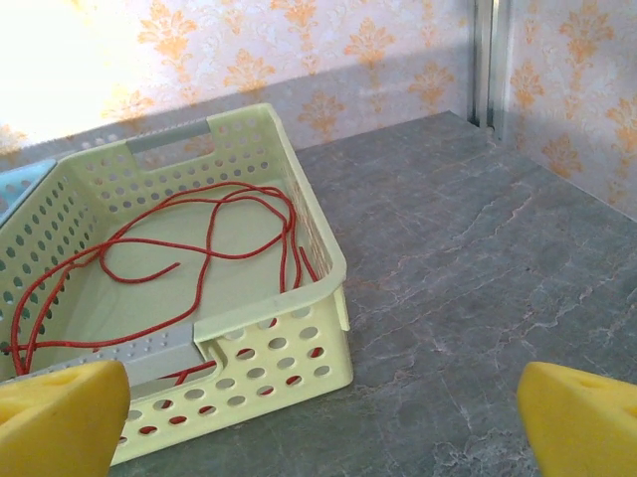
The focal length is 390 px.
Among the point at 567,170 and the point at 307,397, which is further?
the point at 567,170

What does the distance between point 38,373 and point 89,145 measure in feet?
1.230

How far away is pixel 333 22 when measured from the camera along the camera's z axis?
42.9cm

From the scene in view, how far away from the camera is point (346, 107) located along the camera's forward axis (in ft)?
1.577

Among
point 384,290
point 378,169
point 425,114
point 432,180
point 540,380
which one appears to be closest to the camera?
point 540,380

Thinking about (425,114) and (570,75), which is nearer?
(570,75)

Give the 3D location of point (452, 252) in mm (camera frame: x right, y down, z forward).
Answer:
(93, 13, 280)

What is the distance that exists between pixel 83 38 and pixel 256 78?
176mm

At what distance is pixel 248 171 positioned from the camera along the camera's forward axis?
1.341 ft

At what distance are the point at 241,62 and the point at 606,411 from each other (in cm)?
45.0

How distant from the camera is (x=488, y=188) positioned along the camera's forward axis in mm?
337

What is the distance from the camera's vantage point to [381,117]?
496 mm

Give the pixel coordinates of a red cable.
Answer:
(199, 248)

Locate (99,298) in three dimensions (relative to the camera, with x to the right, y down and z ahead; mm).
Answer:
(-181, 51, 312)

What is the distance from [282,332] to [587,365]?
0.155m

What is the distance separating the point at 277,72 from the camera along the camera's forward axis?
0.444 m

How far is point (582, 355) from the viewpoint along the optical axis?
198 millimetres

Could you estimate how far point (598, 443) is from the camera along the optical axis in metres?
0.068
